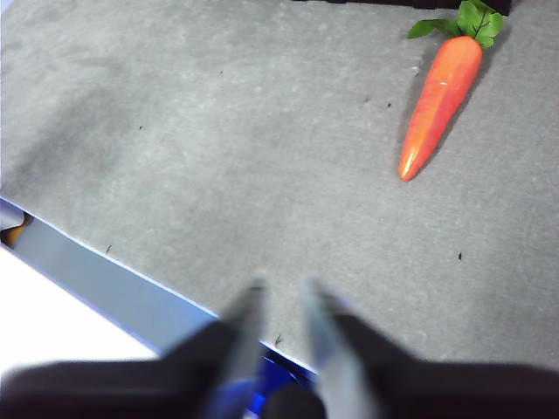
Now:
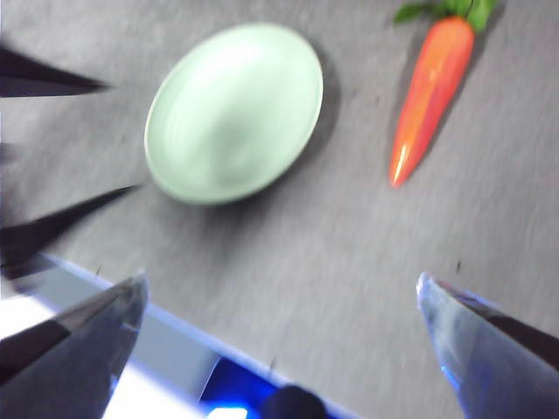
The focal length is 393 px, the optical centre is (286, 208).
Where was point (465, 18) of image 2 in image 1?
[474, 37]
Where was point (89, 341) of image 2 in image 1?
on the gripper
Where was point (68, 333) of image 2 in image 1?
on the gripper
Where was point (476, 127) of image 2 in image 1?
[480, 133]
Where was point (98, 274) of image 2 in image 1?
[108, 251]
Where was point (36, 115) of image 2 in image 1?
[54, 100]
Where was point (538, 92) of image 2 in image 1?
[538, 105]
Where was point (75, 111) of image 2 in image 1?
[94, 98]
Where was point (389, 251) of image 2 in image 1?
[395, 241]
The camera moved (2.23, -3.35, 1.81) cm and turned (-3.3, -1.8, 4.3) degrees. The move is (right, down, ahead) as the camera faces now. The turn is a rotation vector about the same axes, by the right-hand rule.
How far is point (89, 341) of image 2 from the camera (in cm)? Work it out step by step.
In image 1: it moves with the camera, so can't triangulate
Estimated depth: about 9.6 cm
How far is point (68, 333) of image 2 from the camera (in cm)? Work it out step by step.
In image 1: it moves with the camera, so can't triangulate
Estimated depth: about 8.9 cm
